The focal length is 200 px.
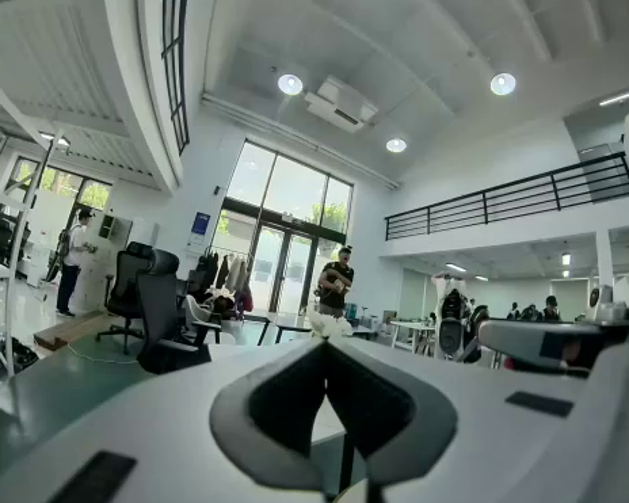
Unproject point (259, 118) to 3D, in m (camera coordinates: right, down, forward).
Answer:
(-1.319, -3.122, 4.217)

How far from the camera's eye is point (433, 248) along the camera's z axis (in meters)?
4.485

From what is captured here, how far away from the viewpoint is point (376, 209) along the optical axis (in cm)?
618.6

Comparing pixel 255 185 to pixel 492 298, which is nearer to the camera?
pixel 255 185

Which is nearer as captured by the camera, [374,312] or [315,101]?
[315,101]

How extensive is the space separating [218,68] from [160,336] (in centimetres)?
516.3

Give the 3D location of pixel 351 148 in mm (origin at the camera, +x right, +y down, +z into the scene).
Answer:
(1120, -3118, 5702)

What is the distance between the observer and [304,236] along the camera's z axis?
5397 mm

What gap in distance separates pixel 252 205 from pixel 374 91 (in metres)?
4.173

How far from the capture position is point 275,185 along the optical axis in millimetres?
5092

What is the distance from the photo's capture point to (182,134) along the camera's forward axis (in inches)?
136.93

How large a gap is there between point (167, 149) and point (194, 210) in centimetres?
159.7

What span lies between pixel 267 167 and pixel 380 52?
378.8 cm

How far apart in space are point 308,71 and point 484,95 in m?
4.342

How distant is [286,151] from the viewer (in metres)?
5.086

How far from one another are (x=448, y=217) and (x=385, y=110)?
10.720 ft

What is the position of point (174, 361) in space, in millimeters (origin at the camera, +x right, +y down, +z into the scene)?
(-827, 657, 1013)

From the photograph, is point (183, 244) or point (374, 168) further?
point (374, 168)

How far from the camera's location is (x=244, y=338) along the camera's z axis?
3.465m

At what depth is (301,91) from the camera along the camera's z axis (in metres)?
4.054

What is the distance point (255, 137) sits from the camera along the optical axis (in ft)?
15.439
